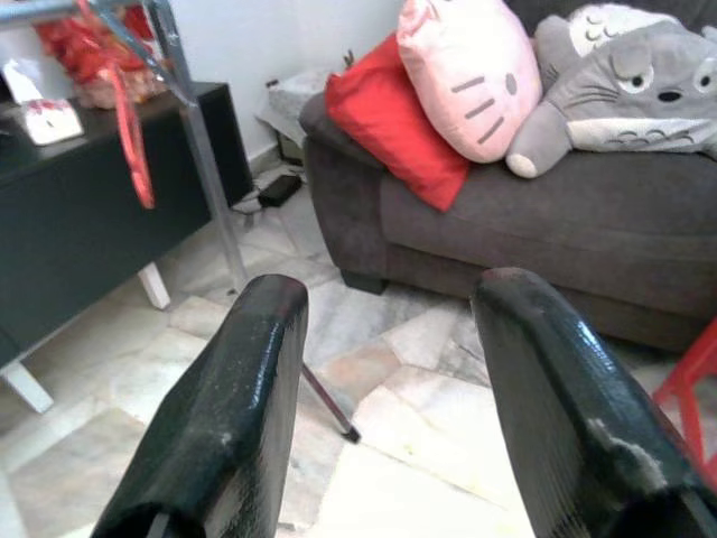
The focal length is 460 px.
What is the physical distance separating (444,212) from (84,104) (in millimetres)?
878

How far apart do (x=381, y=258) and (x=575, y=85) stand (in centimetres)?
53.6

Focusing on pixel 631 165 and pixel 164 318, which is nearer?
pixel 631 165

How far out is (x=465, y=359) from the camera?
107.2cm

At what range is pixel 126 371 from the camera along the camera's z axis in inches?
40.22

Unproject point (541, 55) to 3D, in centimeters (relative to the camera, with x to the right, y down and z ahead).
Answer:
(38.3, -45.2, 96.0)

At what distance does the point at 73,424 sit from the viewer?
90.9 centimetres

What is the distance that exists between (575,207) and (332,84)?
1.668ft

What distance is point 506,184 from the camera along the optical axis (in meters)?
0.87

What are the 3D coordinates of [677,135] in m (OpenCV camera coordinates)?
(0.583, -0.245, 0.832)

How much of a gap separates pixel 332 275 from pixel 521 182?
63.3cm

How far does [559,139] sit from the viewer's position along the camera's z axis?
849mm

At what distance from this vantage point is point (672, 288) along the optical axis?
829 mm

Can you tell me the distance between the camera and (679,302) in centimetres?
83.9

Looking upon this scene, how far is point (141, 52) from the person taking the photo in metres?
0.55

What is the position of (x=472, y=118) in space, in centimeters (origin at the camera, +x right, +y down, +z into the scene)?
(19.5, -26.5, 80.3)

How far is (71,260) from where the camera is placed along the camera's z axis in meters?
0.94

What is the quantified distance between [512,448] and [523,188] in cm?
84.5

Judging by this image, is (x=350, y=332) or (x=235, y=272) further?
(x=350, y=332)

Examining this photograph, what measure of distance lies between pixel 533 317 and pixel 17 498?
1040 millimetres
